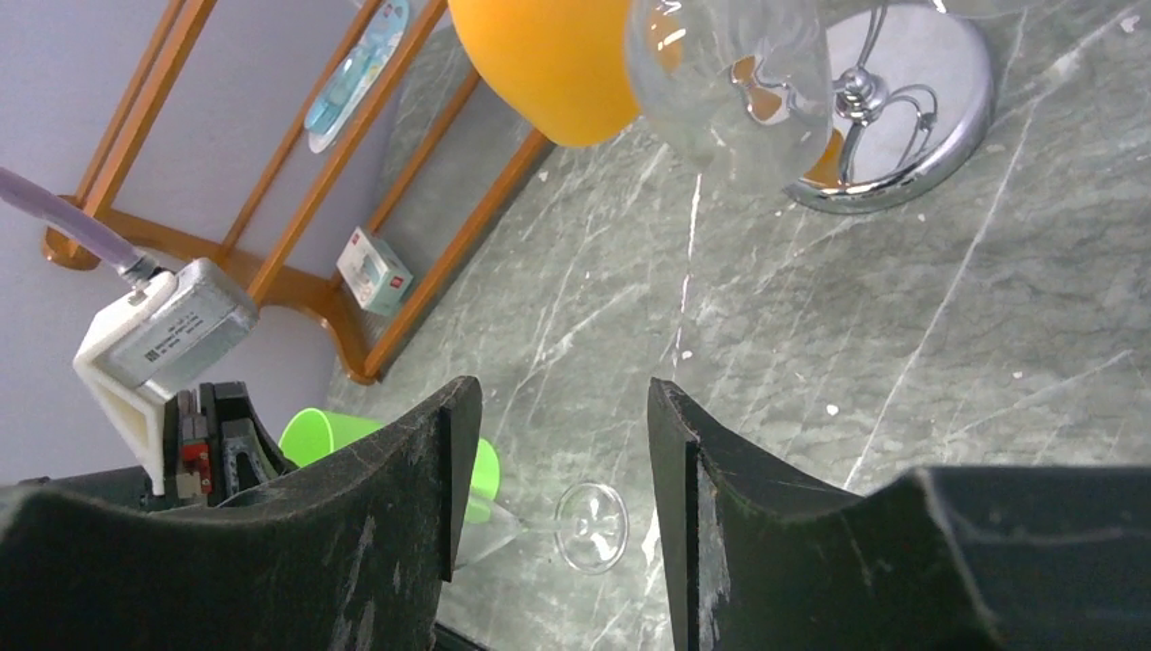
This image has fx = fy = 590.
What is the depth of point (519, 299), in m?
0.570
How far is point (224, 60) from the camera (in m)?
0.677
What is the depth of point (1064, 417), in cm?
29.4
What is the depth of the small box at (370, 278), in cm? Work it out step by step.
Physical size ≈ 7.0 cm
Edge pixels: (357, 302), (389, 248)
Apparent size = √((389 - 357)² + (302 - 248)²) = 63 px
Depth = focal length · physical size / apparent size = 590 · 7.0 / 63 = 65.6 cm
